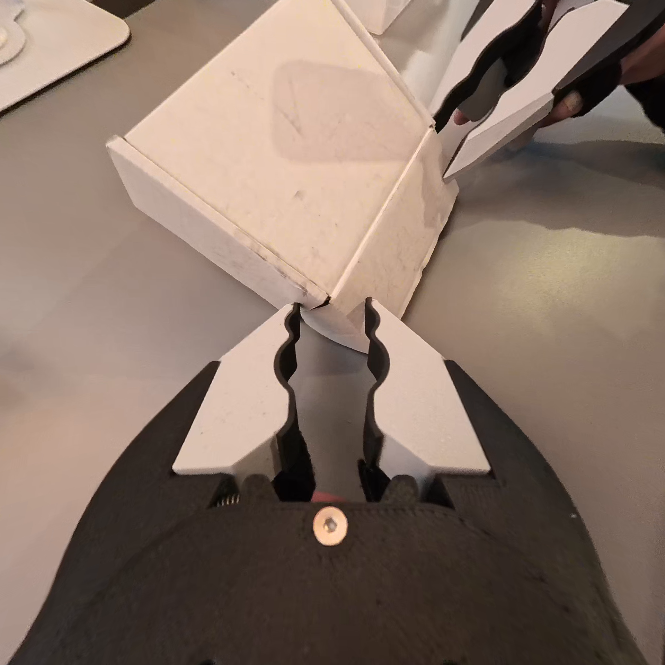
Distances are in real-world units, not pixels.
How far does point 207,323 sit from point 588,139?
0.378 m

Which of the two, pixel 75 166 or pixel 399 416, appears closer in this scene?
pixel 399 416

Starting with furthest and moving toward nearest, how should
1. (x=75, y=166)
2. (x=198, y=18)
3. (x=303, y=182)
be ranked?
(x=198, y=18) → (x=75, y=166) → (x=303, y=182)

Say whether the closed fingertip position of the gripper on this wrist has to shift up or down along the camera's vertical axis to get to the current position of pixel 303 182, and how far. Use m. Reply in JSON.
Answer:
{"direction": "up", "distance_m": 0.058}

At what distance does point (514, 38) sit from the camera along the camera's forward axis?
0.171m

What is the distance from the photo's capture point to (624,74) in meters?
0.186

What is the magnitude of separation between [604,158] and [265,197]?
325 millimetres

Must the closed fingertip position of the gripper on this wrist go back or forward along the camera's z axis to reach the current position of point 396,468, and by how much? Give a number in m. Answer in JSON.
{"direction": "back", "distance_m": 0.083}

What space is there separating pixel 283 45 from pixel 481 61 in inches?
5.06

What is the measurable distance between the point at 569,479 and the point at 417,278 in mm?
148

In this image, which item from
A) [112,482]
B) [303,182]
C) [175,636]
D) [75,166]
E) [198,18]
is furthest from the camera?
[198,18]

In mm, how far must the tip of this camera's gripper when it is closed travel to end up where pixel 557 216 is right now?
215

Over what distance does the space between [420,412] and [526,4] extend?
24.3cm

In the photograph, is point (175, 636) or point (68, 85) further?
point (68, 85)

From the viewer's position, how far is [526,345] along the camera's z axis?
188mm

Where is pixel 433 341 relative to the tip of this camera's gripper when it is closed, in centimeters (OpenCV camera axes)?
(6.7, 2.2, 3.3)

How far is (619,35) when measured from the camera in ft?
0.455

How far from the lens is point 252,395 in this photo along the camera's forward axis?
0.080 metres

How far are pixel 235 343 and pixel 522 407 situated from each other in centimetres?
18.4

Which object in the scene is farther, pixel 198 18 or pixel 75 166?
pixel 198 18

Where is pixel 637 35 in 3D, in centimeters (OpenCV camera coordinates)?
(14.9, -14.5, 13.6)

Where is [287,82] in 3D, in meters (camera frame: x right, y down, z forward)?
(-0.022, -0.123, 0.137)

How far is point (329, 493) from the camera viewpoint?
151mm

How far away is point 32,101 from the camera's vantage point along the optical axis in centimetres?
23.5

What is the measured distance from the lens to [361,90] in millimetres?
159

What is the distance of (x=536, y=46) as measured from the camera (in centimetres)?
18.5

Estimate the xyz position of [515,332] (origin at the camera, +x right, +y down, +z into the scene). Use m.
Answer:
(0.126, 0.000, 0.191)
